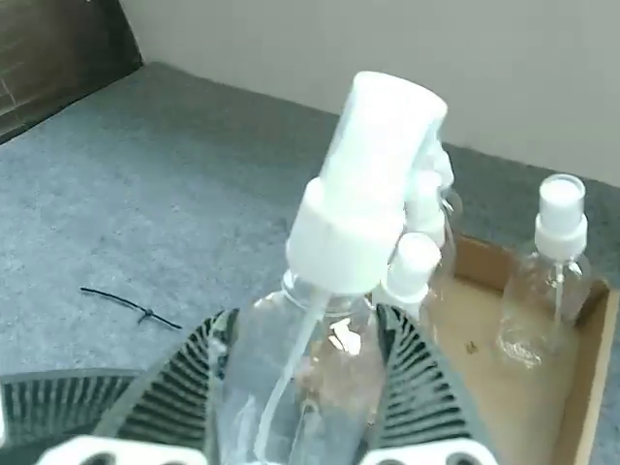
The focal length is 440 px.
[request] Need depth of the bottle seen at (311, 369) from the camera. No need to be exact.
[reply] 105 mm
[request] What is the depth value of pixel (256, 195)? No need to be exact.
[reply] 440 mm
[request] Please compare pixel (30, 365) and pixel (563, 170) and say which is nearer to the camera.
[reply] Pixel (30, 365)
